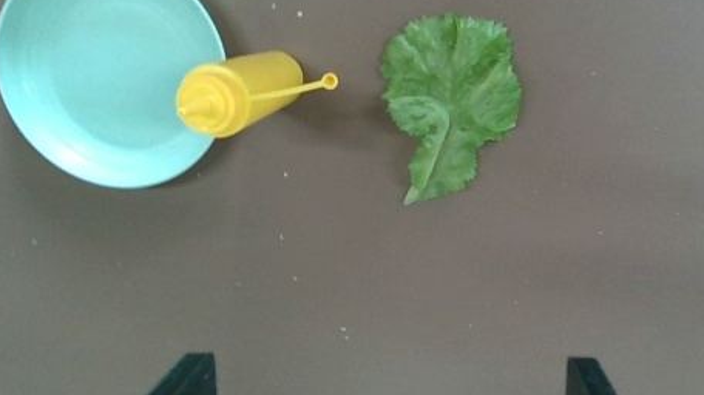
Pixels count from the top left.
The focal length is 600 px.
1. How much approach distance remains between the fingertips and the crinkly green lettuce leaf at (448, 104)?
14.0 inches
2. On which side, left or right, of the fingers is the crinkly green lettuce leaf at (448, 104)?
right
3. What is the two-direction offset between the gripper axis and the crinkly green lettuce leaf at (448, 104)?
right: 1.0 inches; up: 2.4 inches
